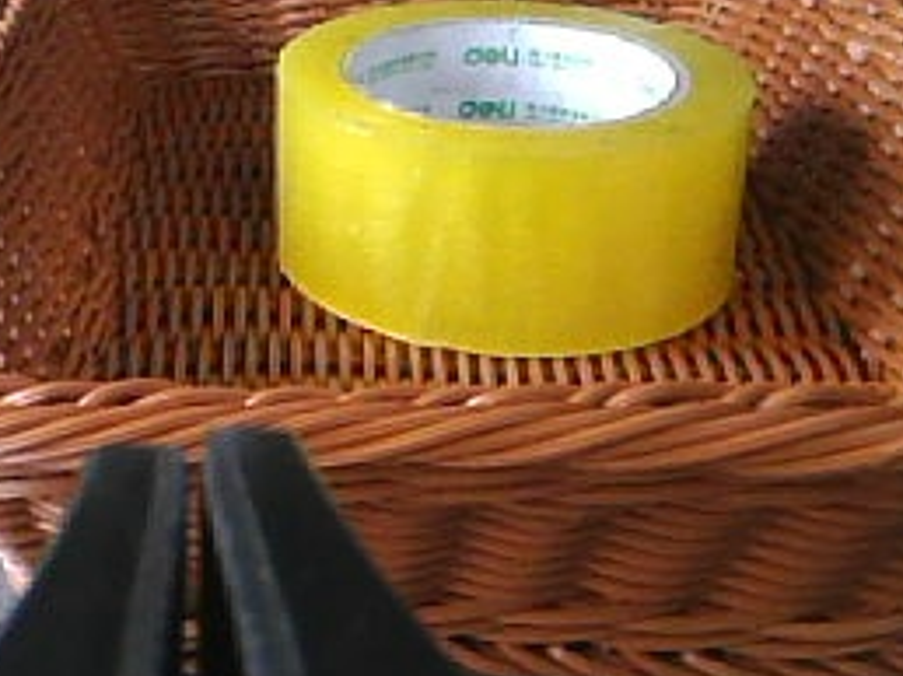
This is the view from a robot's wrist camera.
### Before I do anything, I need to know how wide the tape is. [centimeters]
Approximately 10.5 cm

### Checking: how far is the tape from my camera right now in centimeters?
Approximately 35.9 cm

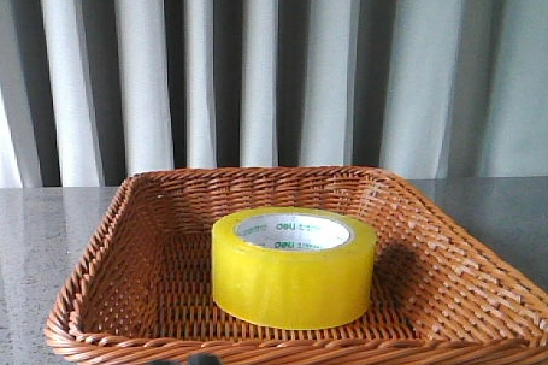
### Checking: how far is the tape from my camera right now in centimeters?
Approximately 35.9 cm

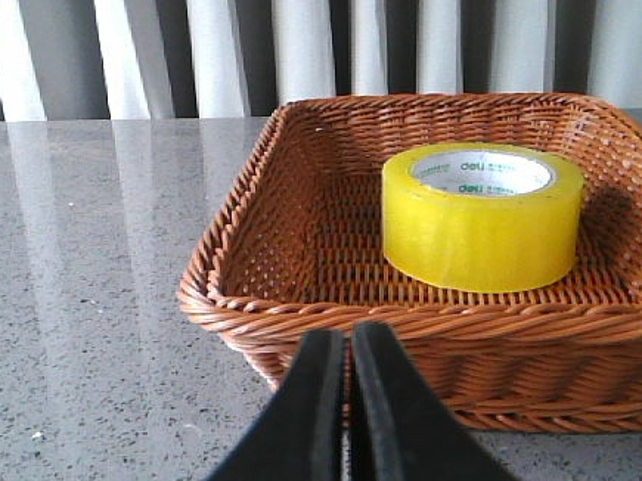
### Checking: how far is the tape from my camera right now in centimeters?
Approximately 36.0 cm

